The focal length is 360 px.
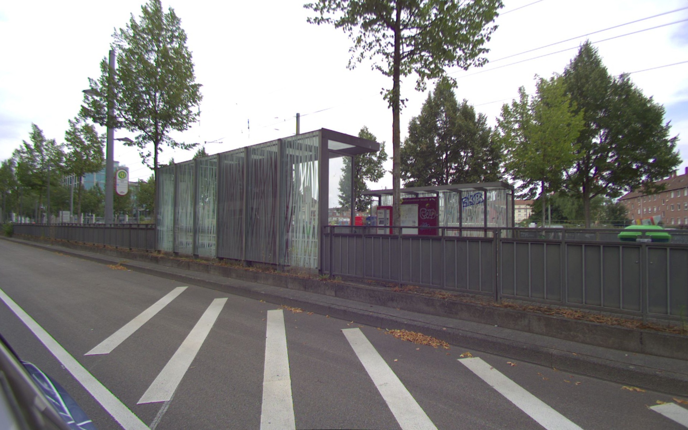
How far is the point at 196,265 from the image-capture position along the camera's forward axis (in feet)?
30.0

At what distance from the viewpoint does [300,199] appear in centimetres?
684

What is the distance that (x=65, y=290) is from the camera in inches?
304

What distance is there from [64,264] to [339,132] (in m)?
11.9

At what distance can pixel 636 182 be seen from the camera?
22298 millimetres

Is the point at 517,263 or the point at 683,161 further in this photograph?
the point at 683,161

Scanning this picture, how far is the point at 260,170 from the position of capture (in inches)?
315

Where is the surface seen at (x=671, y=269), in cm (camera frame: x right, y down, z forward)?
(323, 52, 346)

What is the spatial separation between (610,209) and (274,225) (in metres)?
94.6

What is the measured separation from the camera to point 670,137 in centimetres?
1976

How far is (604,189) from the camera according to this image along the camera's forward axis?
23.5 metres

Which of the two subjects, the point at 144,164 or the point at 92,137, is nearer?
the point at 144,164

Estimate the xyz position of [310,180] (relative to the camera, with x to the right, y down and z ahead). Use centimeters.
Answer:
(-54, -62, 684)

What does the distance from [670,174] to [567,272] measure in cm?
2292

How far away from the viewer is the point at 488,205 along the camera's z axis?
55.0 ft

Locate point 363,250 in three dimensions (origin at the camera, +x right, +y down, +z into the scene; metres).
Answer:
(0.41, 0.59, 5.85)

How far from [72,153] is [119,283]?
43.8 ft

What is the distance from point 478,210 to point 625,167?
40.4 ft

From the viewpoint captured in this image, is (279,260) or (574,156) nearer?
(279,260)

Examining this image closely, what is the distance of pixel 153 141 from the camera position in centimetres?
1260

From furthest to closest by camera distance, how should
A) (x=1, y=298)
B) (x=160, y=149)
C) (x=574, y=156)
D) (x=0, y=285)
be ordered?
1. (x=574, y=156)
2. (x=160, y=149)
3. (x=0, y=285)
4. (x=1, y=298)

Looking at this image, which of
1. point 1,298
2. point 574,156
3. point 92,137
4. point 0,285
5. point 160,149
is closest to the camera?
point 1,298

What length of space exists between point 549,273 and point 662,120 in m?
22.8
